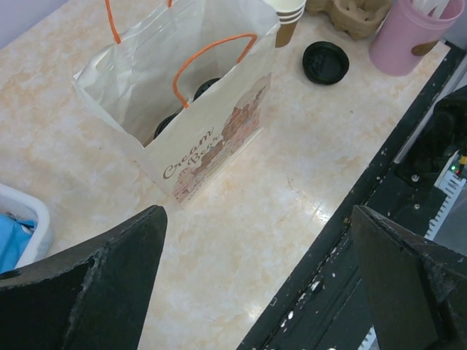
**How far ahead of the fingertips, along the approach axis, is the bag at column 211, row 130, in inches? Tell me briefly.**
Around 8.3 inches to go.

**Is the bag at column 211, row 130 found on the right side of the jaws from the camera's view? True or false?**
False

